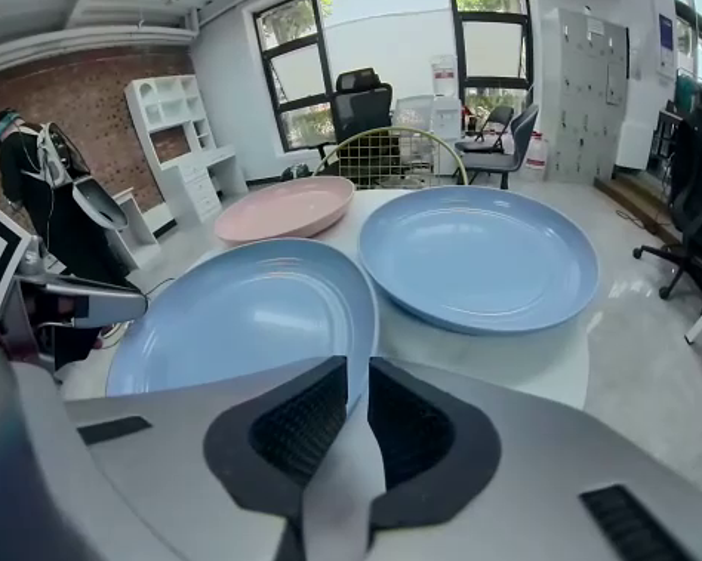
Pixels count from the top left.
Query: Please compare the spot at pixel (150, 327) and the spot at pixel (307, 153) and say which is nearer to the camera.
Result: The spot at pixel (150, 327), it seems.
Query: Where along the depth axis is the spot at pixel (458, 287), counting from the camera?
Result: I'd say 0.20 meters.
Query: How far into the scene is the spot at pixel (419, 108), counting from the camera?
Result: It's about 1.61 meters away.
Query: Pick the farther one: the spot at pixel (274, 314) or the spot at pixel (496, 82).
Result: Farther: the spot at pixel (496, 82)
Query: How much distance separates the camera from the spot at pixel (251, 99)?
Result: Approximately 2.33 meters.
